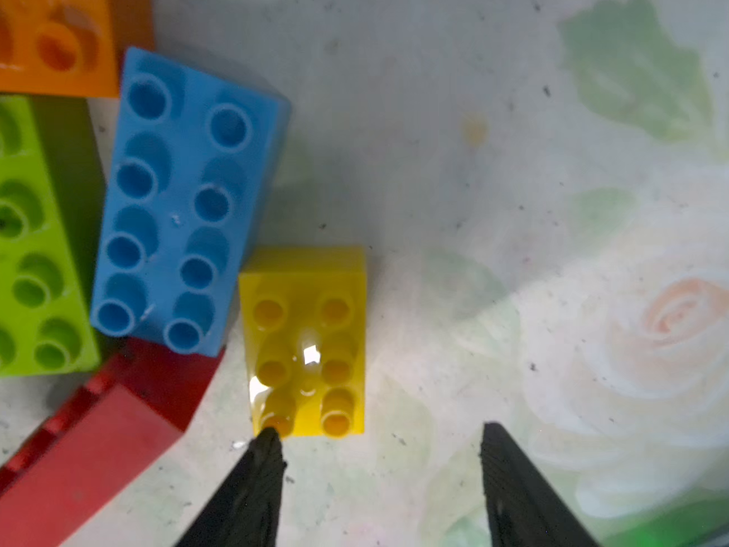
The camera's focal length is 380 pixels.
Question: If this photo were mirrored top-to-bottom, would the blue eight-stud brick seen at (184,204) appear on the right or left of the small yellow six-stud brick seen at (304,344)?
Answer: left

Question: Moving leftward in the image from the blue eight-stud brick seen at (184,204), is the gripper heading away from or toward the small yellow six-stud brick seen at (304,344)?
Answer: away from

